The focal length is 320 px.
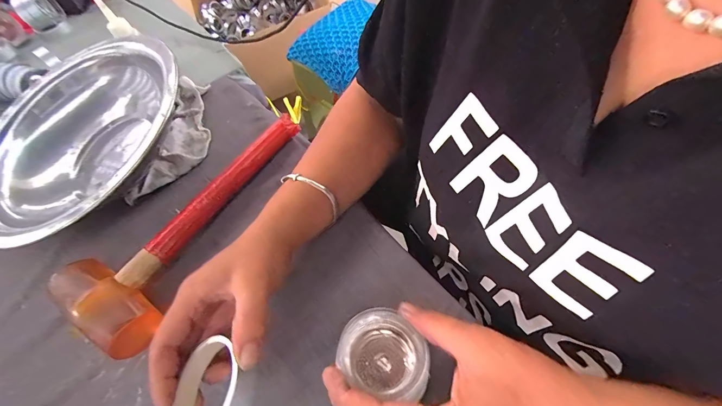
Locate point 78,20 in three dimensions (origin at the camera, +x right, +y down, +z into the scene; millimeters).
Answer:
(-547, -353, 620)

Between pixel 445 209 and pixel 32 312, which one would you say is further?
pixel 32 312

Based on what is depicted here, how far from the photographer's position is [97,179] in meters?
0.422

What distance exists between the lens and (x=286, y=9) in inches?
53.38

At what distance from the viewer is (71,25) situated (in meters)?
0.611

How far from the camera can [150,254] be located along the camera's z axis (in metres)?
0.330

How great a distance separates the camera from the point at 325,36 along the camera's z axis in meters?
0.839

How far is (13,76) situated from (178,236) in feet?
1.325

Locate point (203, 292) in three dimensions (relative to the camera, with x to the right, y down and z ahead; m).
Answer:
(-0.122, 0.069, 0.248)

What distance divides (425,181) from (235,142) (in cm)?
29.4

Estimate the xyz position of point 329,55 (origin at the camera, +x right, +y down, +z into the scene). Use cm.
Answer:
(-8.0, -37.8, 81.9)

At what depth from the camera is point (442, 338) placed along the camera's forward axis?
212mm

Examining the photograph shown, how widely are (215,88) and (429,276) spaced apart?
0.438m

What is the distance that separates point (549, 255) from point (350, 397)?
0.148 metres

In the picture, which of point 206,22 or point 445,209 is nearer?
point 445,209

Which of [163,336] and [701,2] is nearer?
[701,2]

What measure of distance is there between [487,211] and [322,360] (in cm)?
20.7

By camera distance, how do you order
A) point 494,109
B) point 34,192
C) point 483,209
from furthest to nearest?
point 34,192, point 483,209, point 494,109

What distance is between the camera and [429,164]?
280mm

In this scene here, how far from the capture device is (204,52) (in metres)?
0.567

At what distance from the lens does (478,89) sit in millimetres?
227

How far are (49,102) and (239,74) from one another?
10.09 inches

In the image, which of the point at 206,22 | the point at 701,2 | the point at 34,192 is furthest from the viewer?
the point at 206,22
